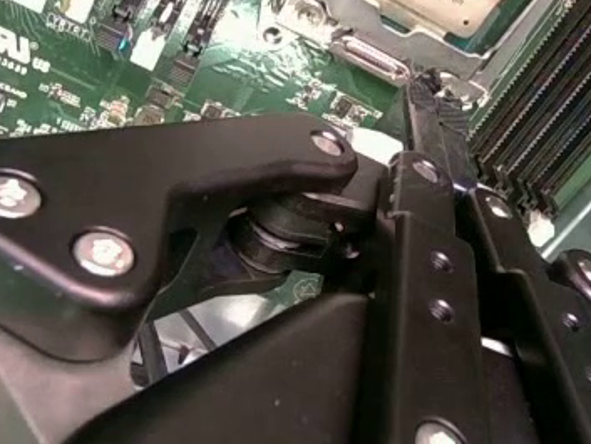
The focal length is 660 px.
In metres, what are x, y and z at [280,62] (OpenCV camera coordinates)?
(-0.004, -0.048, 0.198)

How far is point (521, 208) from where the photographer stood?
0.212 metres

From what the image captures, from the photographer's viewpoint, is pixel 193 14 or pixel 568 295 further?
pixel 193 14

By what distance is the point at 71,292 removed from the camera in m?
0.067

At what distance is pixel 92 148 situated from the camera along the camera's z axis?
0.282ft

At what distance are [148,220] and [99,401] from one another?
2.0 centimetres

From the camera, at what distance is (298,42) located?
19.4 cm

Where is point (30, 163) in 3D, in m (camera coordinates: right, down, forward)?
(-0.030, -0.007, 0.079)

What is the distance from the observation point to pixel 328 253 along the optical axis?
115 mm

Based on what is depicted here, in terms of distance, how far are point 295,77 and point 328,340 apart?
13.4 centimetres

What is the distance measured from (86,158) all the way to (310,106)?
5.14 inches

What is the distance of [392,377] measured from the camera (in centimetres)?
7.0

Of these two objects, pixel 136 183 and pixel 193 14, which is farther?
pixel 193 14

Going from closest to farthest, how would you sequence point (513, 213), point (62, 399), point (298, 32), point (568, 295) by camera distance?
point (62, 399)
point (568, 295)
point (513, 213)
point (298, 32)

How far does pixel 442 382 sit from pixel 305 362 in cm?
1.5

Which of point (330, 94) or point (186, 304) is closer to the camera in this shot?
point (186, 304)

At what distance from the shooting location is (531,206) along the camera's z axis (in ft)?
0.692

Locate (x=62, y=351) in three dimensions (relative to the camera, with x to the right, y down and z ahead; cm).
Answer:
(-2.3, 1.3, 7.1)

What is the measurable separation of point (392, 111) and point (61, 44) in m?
0.102

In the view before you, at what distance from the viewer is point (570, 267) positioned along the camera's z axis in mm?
117

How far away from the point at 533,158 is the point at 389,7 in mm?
73

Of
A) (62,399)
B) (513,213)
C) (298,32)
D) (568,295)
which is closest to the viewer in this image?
(62,399)

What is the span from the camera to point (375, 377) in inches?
2.84
